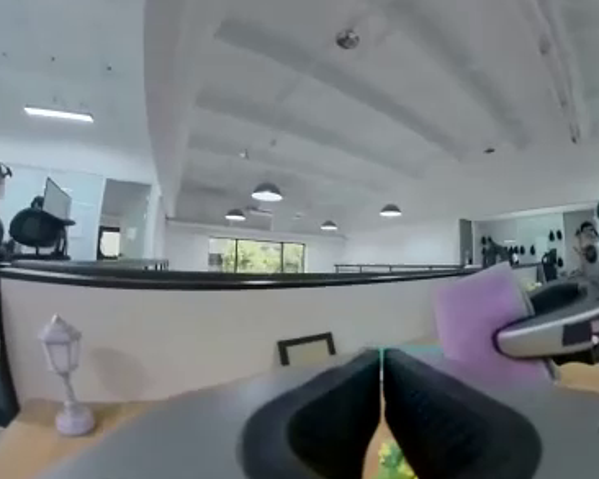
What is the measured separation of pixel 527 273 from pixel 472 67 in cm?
275.4

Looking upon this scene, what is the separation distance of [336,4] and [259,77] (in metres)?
1.565

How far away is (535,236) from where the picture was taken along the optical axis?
12.345ft

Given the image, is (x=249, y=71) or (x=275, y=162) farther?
(x=275, y=162)

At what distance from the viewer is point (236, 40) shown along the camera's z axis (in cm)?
259.4

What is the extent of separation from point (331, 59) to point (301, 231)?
3.928 m

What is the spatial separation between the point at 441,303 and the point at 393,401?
13.5 centimetres

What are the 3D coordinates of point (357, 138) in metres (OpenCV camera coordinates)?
(1.057, -1.996, 4.503)

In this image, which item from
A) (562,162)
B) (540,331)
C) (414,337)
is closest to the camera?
(540,331)

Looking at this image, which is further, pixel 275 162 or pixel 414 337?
pixel 275 162

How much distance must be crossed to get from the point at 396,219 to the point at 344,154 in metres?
2.070

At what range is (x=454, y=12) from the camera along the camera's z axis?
161.7cm

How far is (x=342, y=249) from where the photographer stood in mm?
5838

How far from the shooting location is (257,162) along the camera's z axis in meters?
5.475

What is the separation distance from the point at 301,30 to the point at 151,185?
3578mm

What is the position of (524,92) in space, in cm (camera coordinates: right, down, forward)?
(313.2, -224.3, 225.3)

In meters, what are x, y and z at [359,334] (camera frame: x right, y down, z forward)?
(0.169, 0.291, 0.710)

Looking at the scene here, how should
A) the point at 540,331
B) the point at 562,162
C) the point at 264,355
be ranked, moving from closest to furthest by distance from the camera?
the point at 540,331 → the point at 264,355 → the point at 562,162

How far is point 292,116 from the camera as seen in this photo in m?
4.077

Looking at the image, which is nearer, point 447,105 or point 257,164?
point 447,105

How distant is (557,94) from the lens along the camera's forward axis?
1.790m

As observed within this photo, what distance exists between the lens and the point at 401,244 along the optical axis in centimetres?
538.9

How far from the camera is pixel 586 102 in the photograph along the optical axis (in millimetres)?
1701
